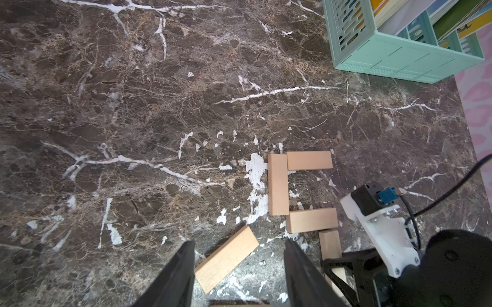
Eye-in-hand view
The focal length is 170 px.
The fingertips would draw level with the plank seen at x=311, y=220 after a forward move of 0.135 meters.
Relative to the gripper's fingertips, the block seen at x=226, y=258 is positioned 0.018 meters left, 0.133 meters down and 0.083 meters forward.
Relative to the end effector, the plank seen at x=311, y=220 falls on the right.
